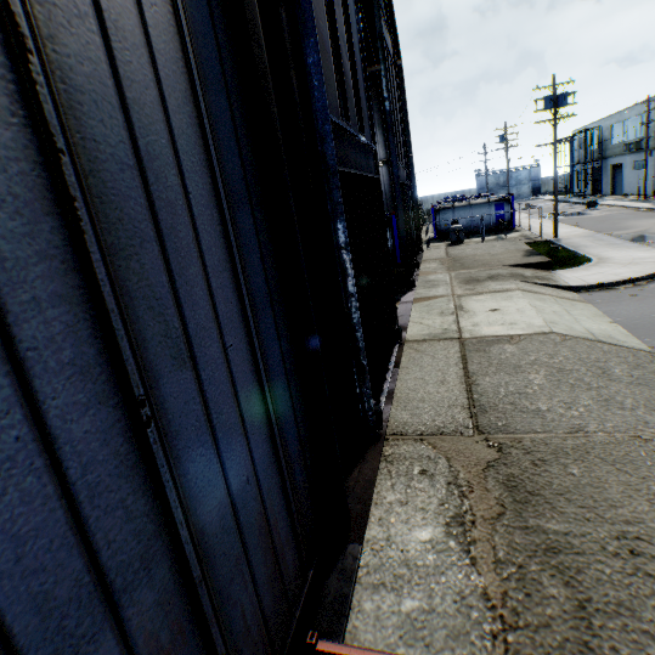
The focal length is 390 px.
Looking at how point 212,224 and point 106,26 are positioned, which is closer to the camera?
point 106,26

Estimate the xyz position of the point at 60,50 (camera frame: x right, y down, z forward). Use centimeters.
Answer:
(-120, -125, 173)

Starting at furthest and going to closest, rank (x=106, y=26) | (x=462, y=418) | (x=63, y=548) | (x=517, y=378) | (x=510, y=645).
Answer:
(x=517, y=378) > (x=462, y=418) > (x=510, y=645) > (x=106, y=26) > (x=63, y=548)

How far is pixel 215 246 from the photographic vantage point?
2.82m

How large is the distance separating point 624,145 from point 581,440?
2093 inches

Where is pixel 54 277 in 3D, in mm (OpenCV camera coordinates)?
(-1139, -213, 1667)

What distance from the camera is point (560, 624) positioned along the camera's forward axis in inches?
139

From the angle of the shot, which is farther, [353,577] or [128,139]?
[353,577]

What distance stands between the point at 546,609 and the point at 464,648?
2.83 ft

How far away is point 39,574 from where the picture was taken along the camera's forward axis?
1.57m

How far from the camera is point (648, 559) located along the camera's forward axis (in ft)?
12.8

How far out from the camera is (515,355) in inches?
342

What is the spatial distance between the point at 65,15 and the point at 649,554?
245 inches

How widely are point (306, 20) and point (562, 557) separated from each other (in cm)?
697

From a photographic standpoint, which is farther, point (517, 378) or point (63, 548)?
point (517, 378)

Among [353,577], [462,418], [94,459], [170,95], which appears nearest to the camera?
[94,459]

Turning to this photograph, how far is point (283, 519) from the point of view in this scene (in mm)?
3593

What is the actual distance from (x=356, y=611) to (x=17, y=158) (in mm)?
4508

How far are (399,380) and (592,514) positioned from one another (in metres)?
4.39

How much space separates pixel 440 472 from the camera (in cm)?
561

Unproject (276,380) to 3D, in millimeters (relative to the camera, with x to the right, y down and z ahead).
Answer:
(-460, 482, 3634)

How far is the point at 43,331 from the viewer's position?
1615 millimetres

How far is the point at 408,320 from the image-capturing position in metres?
12.2
